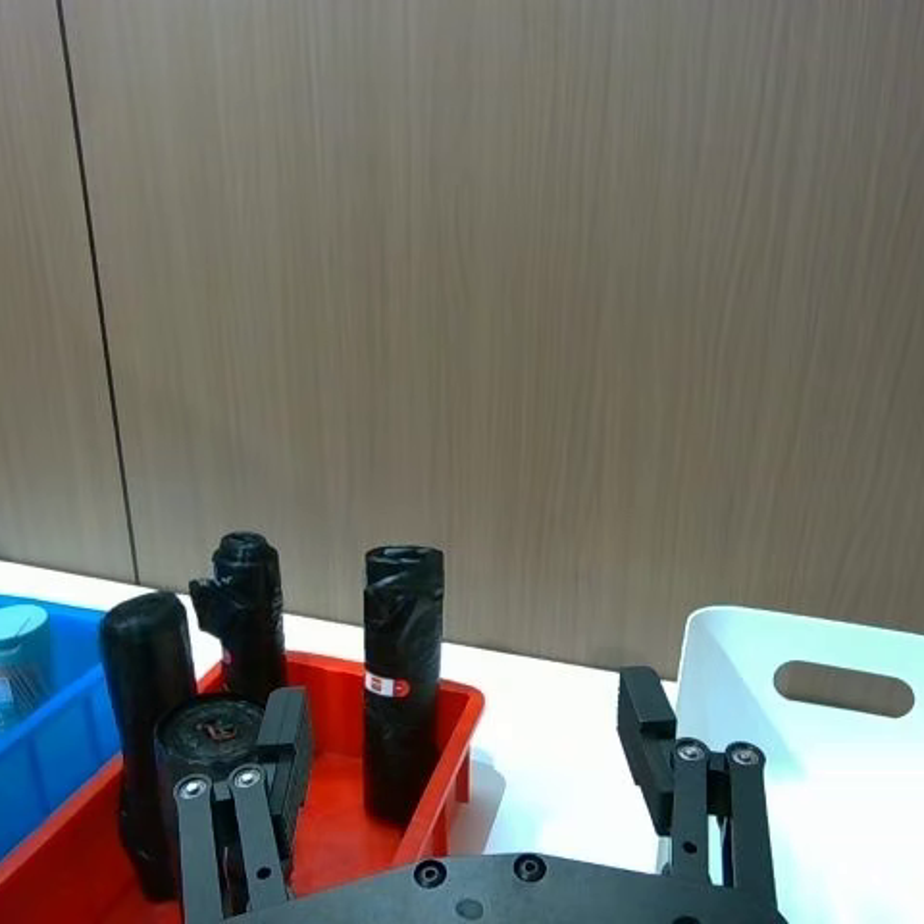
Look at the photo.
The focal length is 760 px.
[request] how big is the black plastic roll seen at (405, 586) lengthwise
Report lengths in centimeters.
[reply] close to 16.5 centimetres
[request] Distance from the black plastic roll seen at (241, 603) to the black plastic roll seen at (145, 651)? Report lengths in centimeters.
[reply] Approximately 9.1 centimetres.
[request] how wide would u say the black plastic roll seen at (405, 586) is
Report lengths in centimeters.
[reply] Around 4.0 centimetres, I'd say.
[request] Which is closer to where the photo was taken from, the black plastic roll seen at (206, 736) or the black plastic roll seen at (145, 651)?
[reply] That's the black plastic roll seen at (206, 736).
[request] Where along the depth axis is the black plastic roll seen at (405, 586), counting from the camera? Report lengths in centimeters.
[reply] 42.0 centimetres, roughly.
